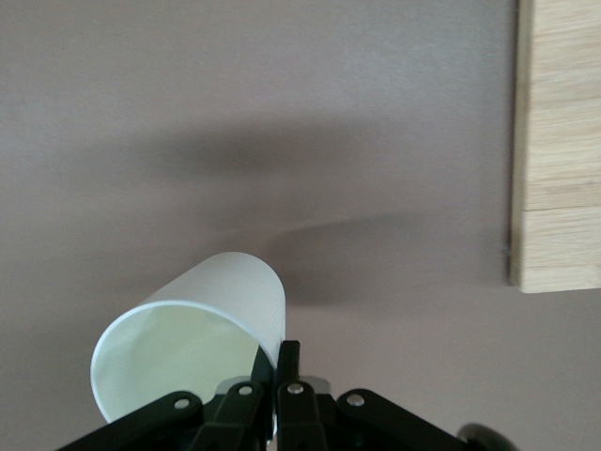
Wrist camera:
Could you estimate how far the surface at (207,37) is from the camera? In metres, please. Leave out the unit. 0.208
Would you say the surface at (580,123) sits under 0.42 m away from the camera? Yes.
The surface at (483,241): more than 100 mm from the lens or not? Yes.
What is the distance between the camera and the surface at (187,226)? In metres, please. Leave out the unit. 0.244
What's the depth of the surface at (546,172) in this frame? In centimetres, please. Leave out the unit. 20.4
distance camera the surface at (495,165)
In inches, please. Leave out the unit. 8.6
